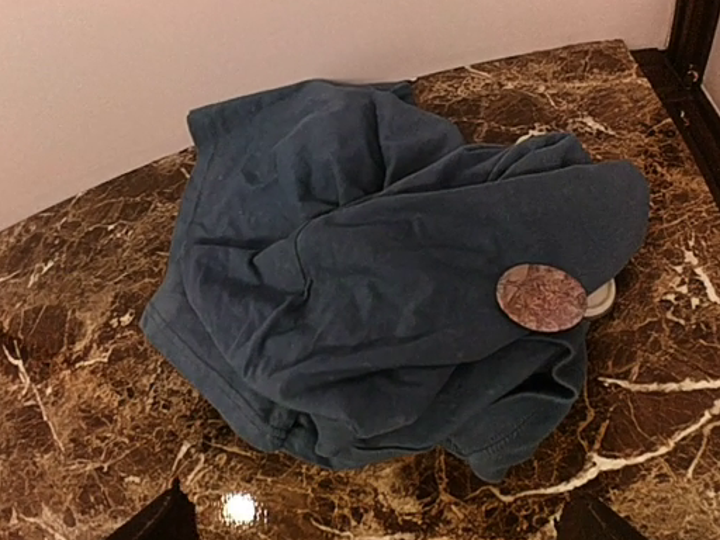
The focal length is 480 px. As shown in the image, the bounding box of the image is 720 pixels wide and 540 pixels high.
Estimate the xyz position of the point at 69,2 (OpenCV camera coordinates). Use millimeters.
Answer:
(-227, -208, 289)

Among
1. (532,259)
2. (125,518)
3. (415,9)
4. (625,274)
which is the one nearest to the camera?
(532,259)

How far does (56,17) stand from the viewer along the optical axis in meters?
0.30

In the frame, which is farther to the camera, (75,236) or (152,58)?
(75,236)

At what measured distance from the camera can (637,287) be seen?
0.25 m

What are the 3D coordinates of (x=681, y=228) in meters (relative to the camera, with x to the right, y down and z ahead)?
(0.204, -0.027, 0.259)

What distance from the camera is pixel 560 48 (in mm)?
354

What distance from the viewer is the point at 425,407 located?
0.20m

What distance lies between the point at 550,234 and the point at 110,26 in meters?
0.35

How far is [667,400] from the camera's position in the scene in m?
0.22

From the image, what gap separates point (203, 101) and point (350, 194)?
0.634 ft

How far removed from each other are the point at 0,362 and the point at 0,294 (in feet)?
0.30

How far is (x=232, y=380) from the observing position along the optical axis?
0.28 meters

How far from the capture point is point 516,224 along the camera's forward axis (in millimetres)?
233

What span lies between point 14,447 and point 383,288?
38.2 cm

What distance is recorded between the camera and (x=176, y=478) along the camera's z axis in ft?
0.95

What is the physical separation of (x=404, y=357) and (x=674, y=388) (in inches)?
6.15

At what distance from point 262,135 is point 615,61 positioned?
11.92 inches

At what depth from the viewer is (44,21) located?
0.977ft

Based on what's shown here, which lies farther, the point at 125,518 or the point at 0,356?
the point at 0,356

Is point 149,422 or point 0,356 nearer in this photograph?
point 149,422

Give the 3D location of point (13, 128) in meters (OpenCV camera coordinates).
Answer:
(-0.349, -0.142, 0.385)

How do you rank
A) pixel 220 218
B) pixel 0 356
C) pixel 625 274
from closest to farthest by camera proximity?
1. pixel 625 274
2. pixel 220 218
3. pixel 0 356
